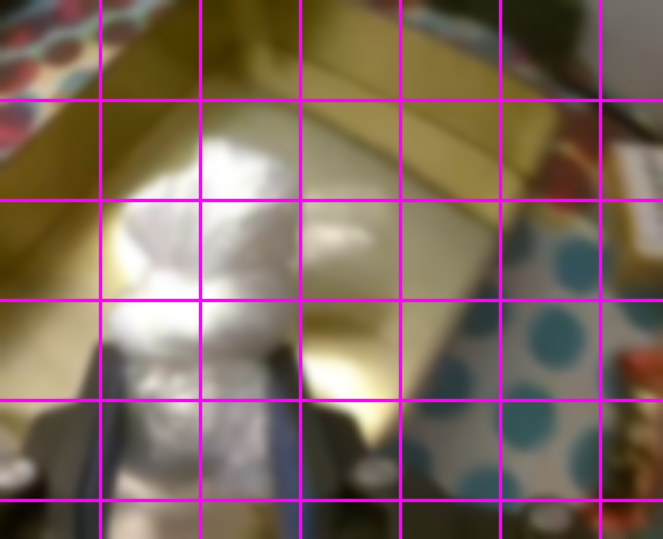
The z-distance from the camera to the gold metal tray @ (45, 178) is 20 cm.
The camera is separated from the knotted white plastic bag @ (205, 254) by 11 cm.
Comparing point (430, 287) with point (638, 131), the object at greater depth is point (638, 131).
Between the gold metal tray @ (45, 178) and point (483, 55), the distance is 21 cm.
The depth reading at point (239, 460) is 11 cm.
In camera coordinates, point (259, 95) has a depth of 25 cm.
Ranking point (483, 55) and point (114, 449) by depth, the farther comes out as point (483, 55).
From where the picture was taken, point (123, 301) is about 12 cm away.
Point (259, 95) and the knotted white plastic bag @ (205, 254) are 15 cm apart.
